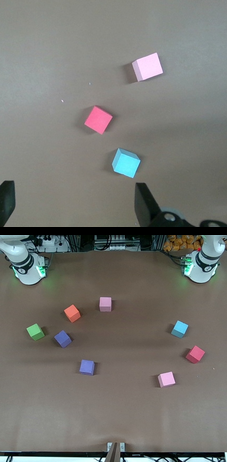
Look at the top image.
| width of the red block seen at <98, 119> in scene (cm) | 6 |
| the light blue cube seen at <125, 163> distance from lens (cm) | 61 |
| Distance (the red block seen at <98, 119>, the light blue cube seen at <125, 163>) (cm) | 15 |
| the red block seen at <98, 119> depth (cm) | 58 |
